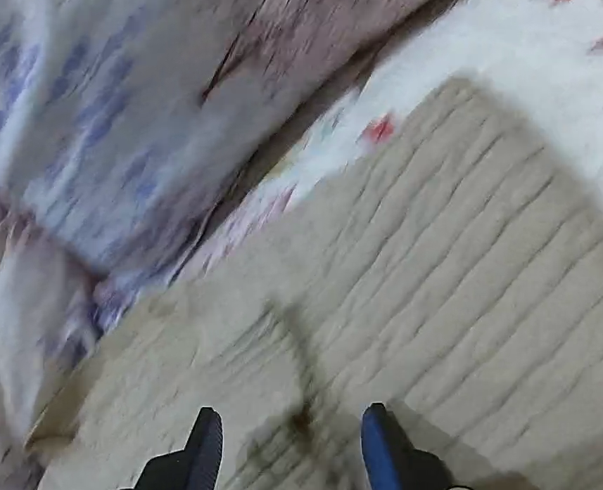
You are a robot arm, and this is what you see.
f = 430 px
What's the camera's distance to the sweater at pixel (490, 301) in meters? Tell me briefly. The sweater at pixel (490, 301) sits about 0.113 m away.
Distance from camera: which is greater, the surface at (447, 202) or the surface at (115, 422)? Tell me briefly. The surface at (115, 422) is the more distant one.
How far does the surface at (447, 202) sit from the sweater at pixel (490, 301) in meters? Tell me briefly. It comes to 0.035 m.
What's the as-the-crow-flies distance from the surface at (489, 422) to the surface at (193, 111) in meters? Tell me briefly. The distance is about 0.193 m.
